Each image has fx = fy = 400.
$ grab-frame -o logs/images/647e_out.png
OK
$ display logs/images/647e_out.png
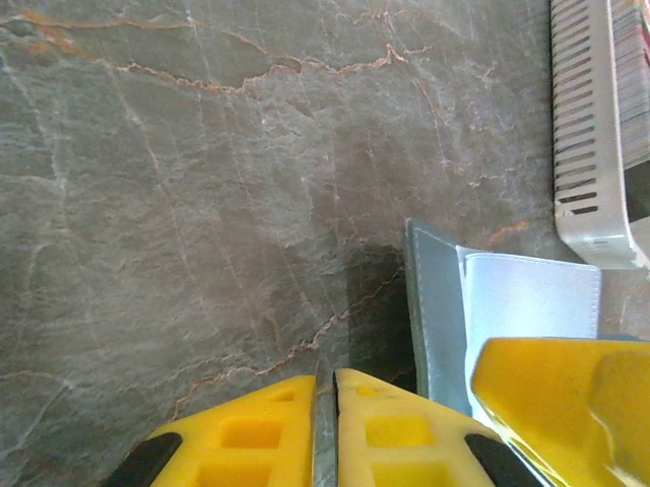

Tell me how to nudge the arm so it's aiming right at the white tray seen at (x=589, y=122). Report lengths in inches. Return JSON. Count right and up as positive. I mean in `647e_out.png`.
{"right_in": 6.8, "up_in": 1.2}

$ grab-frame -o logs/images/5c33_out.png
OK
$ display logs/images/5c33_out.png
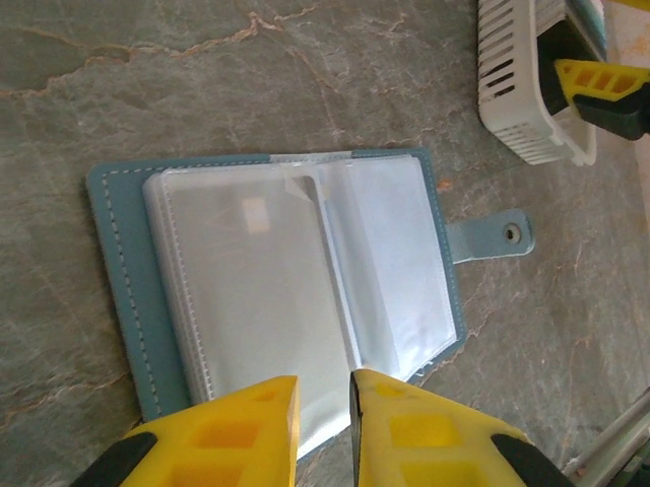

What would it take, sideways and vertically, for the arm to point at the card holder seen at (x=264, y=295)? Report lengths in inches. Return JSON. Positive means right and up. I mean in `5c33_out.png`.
{"right_in": -0.7, "up_in": 0.2}

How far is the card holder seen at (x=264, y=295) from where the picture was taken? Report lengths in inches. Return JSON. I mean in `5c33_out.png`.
{"estimate_in": 4.8}

